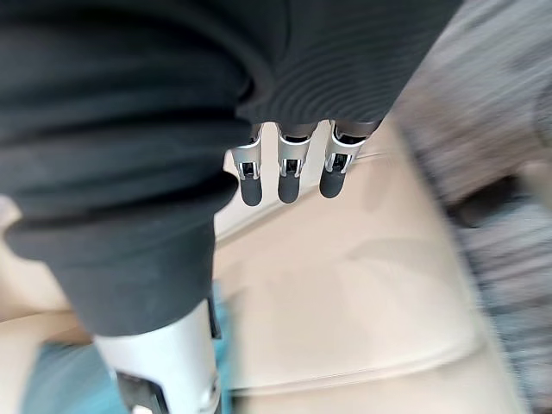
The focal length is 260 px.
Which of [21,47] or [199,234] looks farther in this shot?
[199,234]

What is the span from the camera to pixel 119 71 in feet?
0.128

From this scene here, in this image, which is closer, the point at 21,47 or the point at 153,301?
the point at 21,47

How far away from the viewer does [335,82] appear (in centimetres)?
7.0

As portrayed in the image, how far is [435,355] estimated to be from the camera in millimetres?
220

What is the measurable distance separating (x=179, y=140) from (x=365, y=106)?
2.47 inches

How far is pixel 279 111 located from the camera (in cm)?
7.6

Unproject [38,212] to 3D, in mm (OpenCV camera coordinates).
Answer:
(-41, -1, 46)

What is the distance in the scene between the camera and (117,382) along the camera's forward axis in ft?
0.212

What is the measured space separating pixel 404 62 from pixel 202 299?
0.264 ft

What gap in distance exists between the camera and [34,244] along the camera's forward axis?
0.047 meters

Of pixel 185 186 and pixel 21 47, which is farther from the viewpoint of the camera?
pixel 185 186

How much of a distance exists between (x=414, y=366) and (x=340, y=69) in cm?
23.6

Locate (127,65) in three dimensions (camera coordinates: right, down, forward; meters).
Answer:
(-0.021, -0.023, 0.039)

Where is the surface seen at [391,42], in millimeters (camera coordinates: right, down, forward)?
(28, -41, 61)

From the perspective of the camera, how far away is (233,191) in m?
0.065

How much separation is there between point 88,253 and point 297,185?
0.499 feet

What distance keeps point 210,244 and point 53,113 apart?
39 mm

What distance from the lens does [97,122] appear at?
0.041m

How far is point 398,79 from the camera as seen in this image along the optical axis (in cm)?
7.5

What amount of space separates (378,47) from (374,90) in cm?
1.7
